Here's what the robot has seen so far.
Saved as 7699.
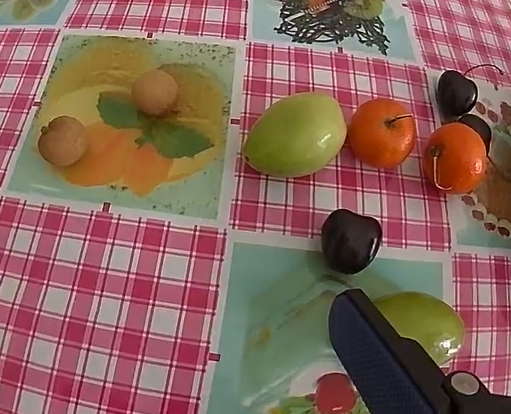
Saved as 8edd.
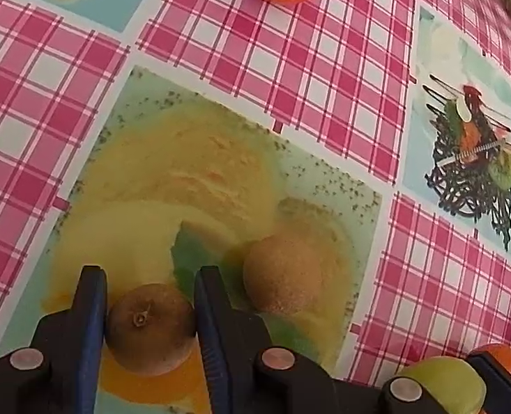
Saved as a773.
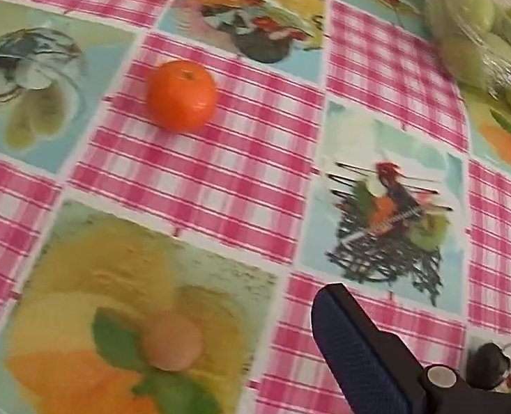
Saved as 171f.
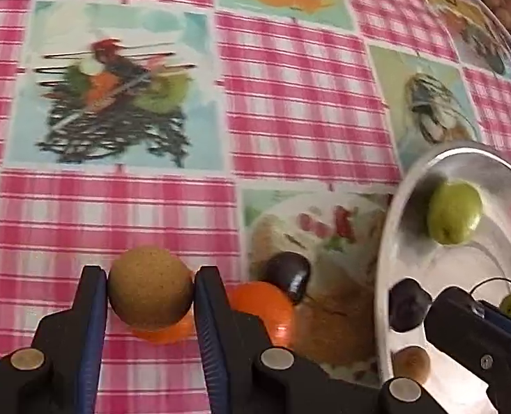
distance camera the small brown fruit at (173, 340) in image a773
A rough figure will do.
roughly 7 inches

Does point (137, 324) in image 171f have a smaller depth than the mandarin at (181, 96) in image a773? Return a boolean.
true

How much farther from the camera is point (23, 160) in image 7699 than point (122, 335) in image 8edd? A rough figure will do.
4 inches

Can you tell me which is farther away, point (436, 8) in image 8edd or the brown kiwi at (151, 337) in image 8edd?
point (436, 8) in image 8edd

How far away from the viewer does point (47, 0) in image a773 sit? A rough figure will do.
roughly 10 inches

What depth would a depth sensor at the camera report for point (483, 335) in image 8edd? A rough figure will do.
roughly 8 inches

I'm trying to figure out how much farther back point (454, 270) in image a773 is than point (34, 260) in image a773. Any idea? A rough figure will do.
roughly 3 inches

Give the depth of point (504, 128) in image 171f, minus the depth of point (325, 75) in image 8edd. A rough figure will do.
7 inches

